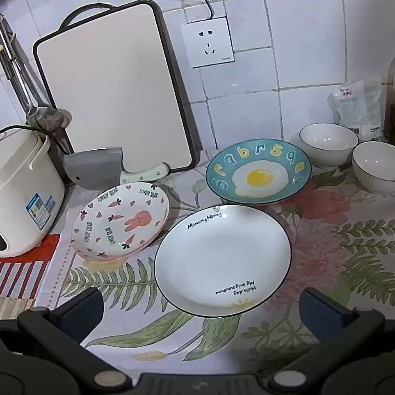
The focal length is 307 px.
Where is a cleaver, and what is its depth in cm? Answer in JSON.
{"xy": [96, 167], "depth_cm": 67.7}
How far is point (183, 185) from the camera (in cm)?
63.9
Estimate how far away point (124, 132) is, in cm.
63.3
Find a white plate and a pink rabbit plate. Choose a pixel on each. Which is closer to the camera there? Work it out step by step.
White plate: at (222, 259), depth ≈ 48.6 cm
Pink rabbit plate: at (121, 220), depth ≈ 60.2 cm
Comparison: 48.6 < 60.2
Answer: white plate
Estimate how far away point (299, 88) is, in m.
0.58
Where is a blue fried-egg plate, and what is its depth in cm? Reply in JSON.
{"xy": [257, 175], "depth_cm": 60.2}
